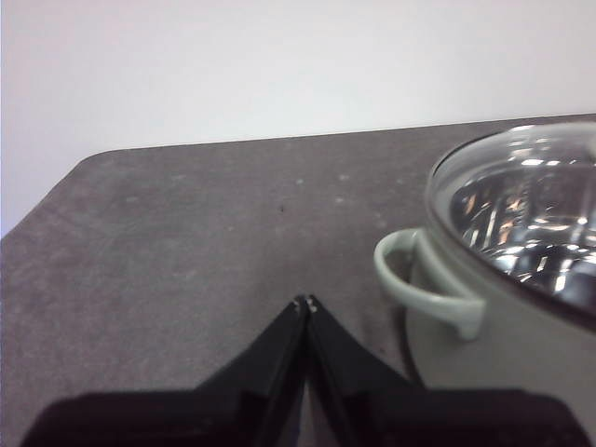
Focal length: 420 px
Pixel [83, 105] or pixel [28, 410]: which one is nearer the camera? Pixel [28, 410].
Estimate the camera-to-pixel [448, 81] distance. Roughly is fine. 76 centimetres.
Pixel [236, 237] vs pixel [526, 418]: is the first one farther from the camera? Yes.
